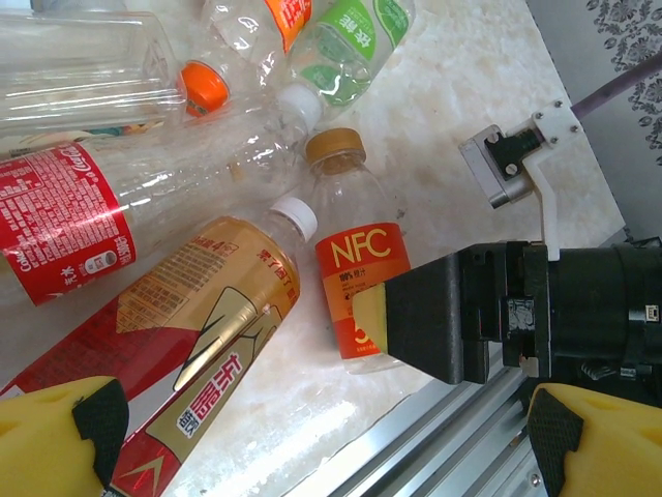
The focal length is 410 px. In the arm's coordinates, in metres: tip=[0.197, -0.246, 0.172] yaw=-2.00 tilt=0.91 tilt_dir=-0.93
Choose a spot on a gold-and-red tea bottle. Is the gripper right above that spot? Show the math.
Gold-and-red tea bottle: pixel (217, 331)
Where the gripper would land: (207, 391)
Gap right in the picture: about 0.001 m
Gap up in the picture: about 0.025 m
Picture right, in the arm's axes = (cos(yaw), sin(yaw)) = (cos(-2.00), sin(-2.00)) = (-0.416, -0.909)
Picture up, in the arm's axes = (-sin(yaw), cos(yaw)) = (0.909, -0.416)
Move = gap right * picture right + gap up * picture up = 0.001 * (-0.416, -0.909) + 0.025 * (0.909, -0.416) = (0.022, -0.011) m
New position = tip + move = (0.197, -0.246) + (0.022, -0.011) = (0.219, -0.257) m
Distance to move = sqrt(0.022^2 + (-0.011)^2) = 0.025 m
Lined up (within 0.02 m)? 0.025 >= 0.02, so no
